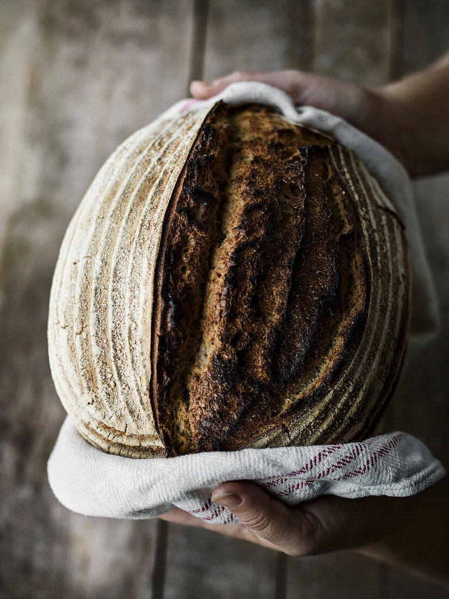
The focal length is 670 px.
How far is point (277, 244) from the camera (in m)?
0.426
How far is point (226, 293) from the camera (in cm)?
41.5
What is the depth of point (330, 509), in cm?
48.7
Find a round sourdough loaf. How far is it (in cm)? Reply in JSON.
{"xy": [228, 291], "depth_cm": 41.5}
